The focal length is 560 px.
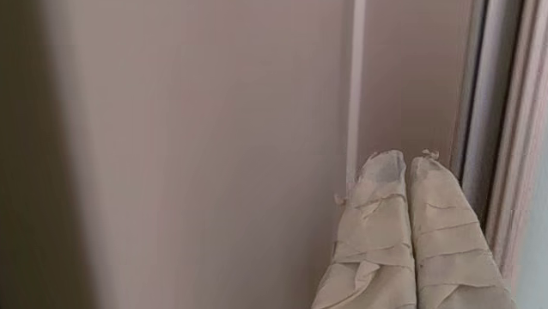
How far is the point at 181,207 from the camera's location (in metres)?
0.298

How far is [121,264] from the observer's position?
1.094 ft

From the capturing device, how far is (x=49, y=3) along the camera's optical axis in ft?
0.925

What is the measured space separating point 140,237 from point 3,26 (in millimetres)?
125

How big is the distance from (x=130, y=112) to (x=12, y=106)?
0.079 metres

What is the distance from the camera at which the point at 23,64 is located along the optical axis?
0.306 m

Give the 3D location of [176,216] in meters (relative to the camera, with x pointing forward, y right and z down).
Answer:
(0.304, -0.050, 0.033)

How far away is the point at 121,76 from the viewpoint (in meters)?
0.278

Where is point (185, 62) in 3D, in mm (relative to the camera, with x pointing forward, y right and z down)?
(259, -38, -40)

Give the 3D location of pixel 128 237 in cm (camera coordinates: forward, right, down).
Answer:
(32.2, -7.9, 4.6)

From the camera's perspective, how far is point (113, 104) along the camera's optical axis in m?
0.287

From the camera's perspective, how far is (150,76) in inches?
10.66

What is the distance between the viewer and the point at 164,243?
316 mm

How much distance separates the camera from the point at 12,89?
316 millimetres

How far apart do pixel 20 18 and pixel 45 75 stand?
2.8 cm
